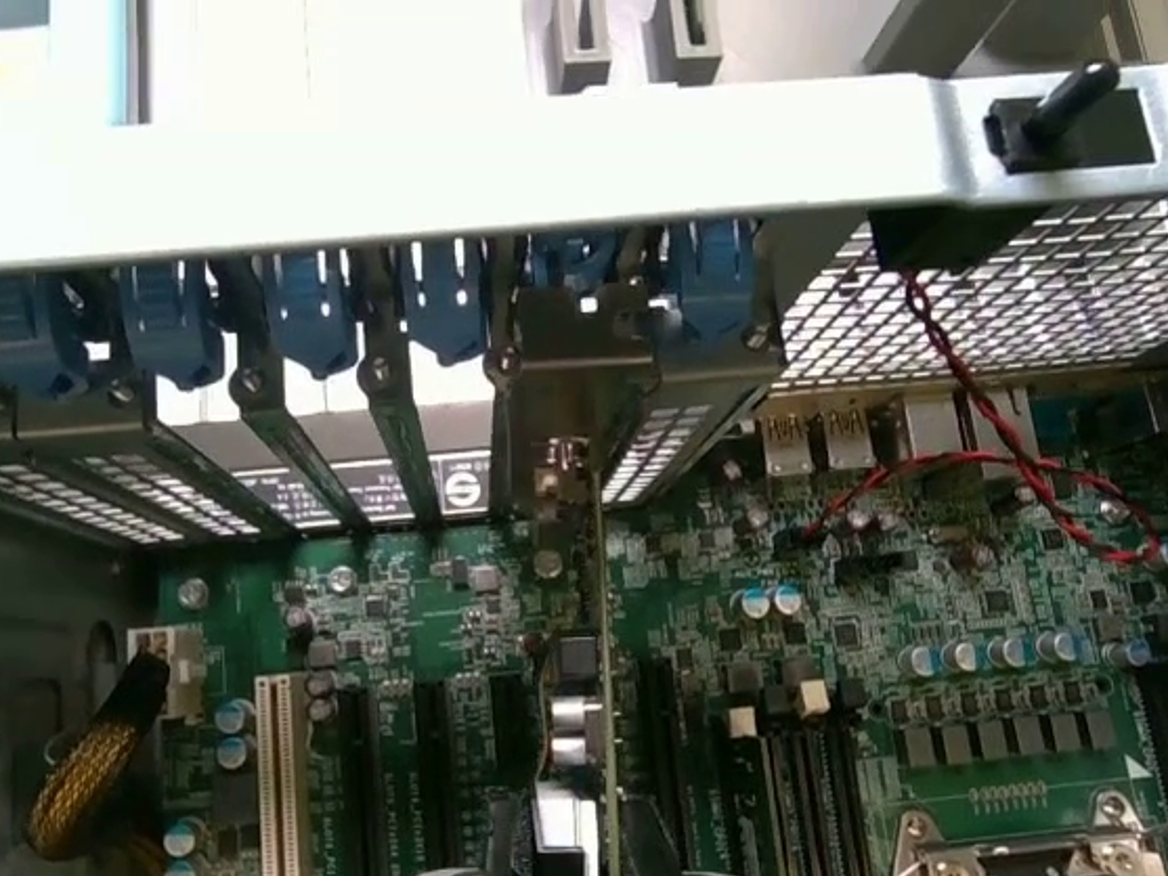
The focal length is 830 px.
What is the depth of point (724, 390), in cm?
14.1
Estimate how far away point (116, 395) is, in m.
0.129
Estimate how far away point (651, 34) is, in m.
0.283
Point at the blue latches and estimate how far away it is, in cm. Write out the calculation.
Pixel: (307, 313)
Endpoints: (272, 320), (351, 311)
Size in pixels = √((351 − 272)² + (320 − 311)²) = 80 px
True size ≈ 1.2 cm
Distance = focal length × true size ÷ size in pixels = 830 × 1.2 ÷ 80 = 12.4 cm
